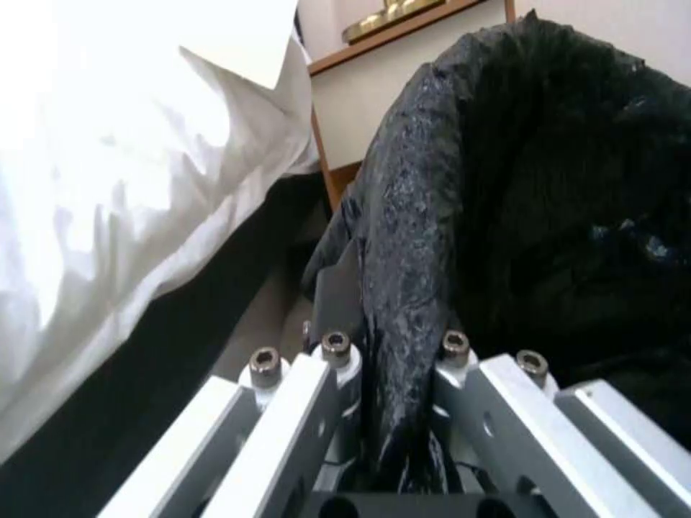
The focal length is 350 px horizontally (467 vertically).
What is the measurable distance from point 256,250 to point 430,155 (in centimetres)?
50.2

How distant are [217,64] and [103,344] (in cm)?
28.7

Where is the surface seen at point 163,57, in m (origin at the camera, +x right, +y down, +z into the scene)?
(-0.220, -0.184, 0.417)

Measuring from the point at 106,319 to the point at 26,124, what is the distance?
0.129m

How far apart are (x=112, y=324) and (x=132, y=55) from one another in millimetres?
228

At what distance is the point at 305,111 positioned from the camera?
2.015 ft

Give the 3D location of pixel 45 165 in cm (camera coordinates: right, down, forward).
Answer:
(-23.7, -5.7, 27.4)

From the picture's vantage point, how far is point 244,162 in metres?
0.501

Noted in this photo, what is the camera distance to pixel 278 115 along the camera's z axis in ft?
1.938

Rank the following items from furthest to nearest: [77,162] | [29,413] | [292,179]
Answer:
[292,179]
[77,162]
[29,413]

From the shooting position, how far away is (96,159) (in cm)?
31.0

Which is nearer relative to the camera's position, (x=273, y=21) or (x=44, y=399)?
(x=44, y=399)

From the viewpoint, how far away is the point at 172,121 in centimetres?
39.2

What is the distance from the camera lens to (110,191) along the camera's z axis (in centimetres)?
31.3

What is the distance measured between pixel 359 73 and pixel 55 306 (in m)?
0.551

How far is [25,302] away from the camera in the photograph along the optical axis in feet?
0.784

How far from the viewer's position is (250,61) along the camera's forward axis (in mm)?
445

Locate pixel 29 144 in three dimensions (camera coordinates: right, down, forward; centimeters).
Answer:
(-24.6, -6.9, 27.0)

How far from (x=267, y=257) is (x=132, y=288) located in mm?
329

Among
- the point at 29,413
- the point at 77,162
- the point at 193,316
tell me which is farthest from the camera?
the point at 193,316

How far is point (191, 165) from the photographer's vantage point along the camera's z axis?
0.404 meters

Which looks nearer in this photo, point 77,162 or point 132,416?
point 77,162

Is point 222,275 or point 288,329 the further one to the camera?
point 288,329
